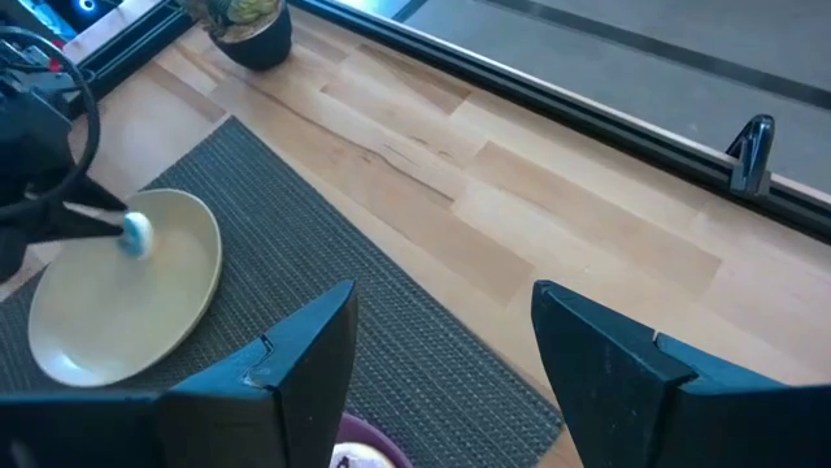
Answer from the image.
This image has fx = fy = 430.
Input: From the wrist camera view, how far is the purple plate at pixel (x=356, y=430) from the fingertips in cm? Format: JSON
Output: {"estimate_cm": 22.4}
